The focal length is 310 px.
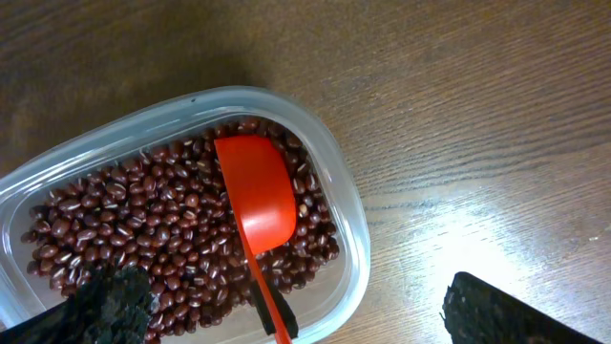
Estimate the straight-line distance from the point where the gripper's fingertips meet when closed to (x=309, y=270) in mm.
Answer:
68

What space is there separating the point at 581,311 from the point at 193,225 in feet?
0.91

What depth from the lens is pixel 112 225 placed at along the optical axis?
0.492ft

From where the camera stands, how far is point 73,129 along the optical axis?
18.9cm

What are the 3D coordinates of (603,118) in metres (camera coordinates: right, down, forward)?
(0.186, -0.033, 0.189)

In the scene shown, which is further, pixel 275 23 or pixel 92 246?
pixel 275 23

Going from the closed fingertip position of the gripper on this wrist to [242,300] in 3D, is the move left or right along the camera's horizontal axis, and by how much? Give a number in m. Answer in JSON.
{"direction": "left", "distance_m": 0.032}

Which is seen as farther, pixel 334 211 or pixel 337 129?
pixel 337 129

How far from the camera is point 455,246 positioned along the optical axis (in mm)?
210

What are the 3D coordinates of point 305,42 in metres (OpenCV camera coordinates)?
(0.002, -0.074, 0.178)

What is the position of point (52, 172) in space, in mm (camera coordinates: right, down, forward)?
(-103, 1, 126)

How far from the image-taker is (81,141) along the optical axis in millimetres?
122

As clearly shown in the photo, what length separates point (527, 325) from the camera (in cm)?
6.3

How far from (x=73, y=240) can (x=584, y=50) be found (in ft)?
0.97

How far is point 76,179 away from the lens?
14.5 cm

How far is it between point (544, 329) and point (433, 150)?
14.5 centimetres

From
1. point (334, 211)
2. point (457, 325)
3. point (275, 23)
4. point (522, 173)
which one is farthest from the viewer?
point (522, 173)

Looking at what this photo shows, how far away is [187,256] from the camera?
0.16 metres

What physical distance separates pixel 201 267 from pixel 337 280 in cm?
7.0

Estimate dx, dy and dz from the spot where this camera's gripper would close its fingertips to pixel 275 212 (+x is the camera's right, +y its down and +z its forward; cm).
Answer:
(-1.2, -1.6, 4.8)

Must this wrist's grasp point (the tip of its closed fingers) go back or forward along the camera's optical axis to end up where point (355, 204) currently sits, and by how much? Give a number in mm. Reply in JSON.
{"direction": "forward", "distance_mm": 31}

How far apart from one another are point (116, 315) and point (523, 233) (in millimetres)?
236

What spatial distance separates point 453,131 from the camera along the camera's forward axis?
191 millimetres

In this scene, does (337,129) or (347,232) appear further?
(337,129)

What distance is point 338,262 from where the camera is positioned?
0.15 metres

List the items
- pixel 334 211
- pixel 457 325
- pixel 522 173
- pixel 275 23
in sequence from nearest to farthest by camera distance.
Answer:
pixel 457 325, pixel 334 211, pixel 275 23, pixel 522 173

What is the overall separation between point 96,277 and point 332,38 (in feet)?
0.57
